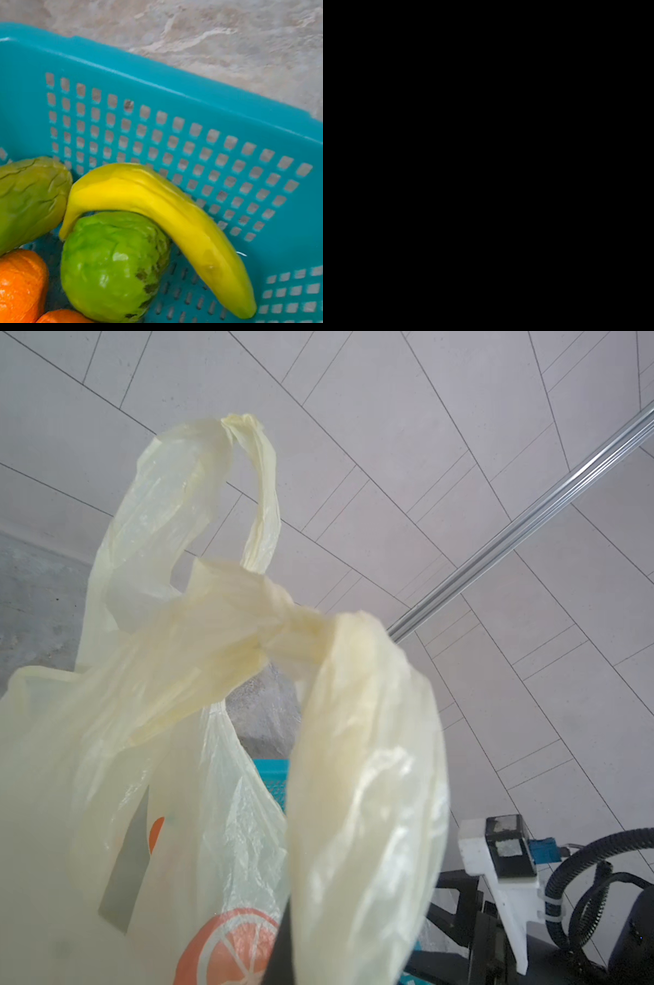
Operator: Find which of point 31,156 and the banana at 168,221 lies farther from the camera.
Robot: Point 31,156
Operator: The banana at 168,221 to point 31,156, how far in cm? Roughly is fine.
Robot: 12cm
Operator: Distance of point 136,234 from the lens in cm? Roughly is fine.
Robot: 19cm
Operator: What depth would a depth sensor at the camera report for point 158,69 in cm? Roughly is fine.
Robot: 20cm
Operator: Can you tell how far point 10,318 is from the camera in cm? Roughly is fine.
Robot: 18cm
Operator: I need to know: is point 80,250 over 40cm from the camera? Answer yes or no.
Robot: No
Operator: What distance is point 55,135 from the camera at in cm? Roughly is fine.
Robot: 24cm
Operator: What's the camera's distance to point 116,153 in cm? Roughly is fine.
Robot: 24cm
